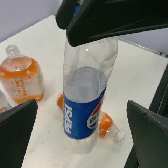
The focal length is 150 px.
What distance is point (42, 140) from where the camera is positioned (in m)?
0.419

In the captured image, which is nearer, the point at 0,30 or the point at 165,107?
the point at 165,107

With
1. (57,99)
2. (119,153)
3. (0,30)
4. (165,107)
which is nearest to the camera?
(119,153)

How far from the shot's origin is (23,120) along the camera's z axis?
0.391 ft

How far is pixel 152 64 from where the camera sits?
2.175 feet

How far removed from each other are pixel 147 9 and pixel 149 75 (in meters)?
0.553

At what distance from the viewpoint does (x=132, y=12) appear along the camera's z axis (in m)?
0.109

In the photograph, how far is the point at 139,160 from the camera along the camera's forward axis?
4.43 inches

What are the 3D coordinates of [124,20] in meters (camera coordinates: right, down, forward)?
(0.030, -0.047, 0.112)

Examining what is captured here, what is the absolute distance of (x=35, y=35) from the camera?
759mm

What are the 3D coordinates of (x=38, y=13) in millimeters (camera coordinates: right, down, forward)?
(-250, -385, 835)

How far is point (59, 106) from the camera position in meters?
0.460

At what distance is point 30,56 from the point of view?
0.655 metres

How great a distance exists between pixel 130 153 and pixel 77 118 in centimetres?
31.0

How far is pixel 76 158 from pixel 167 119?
352 millimetres

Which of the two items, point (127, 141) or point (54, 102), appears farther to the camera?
point (54, 102)

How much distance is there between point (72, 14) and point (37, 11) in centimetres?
79.8
